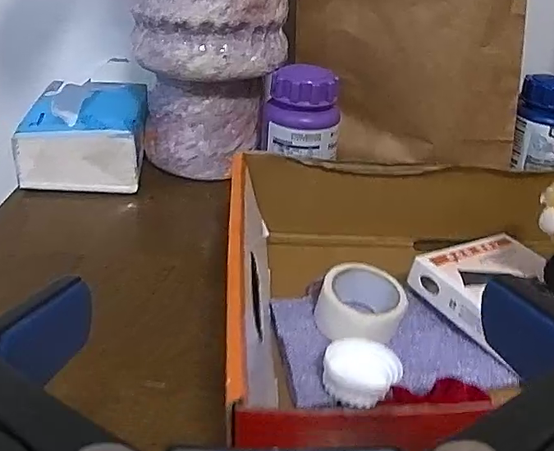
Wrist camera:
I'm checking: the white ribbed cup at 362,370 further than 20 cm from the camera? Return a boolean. True
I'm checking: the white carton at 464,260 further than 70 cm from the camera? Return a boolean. False
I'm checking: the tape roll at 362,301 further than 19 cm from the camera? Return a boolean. True
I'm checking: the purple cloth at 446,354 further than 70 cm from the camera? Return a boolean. False
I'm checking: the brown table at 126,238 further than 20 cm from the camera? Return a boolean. True
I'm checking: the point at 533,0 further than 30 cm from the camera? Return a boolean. True
